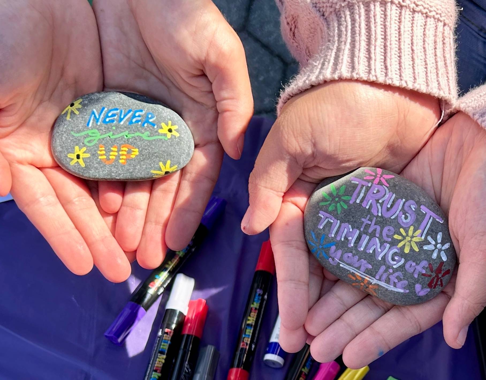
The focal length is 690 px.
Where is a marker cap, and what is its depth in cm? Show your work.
Pixel: (125, 323)
Edge pixels: (110, 341), (139, 305)
Size in the image = √((139 - 110)² + (341 - 305)²) = 46 px
Real size ≈ 3.2 cm
Distance = focal length · real size / size in the image = 690 · 3.2 / 46 = 48.0 cm
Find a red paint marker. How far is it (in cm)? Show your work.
Pixel: (190, 340)
Edge pixels: (180, 379), (200, 298)
Size in the image = √((200 - 180)² + (379 - 298)²) = 83 px
Real size ≈ 5.8 cm
Distance = focal length · real size / size in the image = 690 · 5.8 / 83 = 48.2 cm
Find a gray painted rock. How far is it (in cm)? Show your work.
Pixel: (380, 236)
Edge pixels: (313, 193), (448, 279)
Size in the image = √((448 - 313)² + (279 - 193)²) = 160 px
Real size ≈ 10.1 cm
Distance = focal length · real size / size in the image = 690 · 10.1 / 160 = 43.6 cm
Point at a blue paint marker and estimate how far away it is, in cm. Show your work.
Pixel: (275, 349)
Edge pixels: (274, 368), (278, 315)
Size in the image = √((278 - 274)² + (368 - 315)²) = 53 px
Real size ≈ 3.7 cm
Distance = focal length · real size / size in the image = 690 · 3.7 / 53 = 48.2 cm
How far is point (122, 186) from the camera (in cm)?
47.9
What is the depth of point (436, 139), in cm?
45.6
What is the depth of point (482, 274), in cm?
39.9
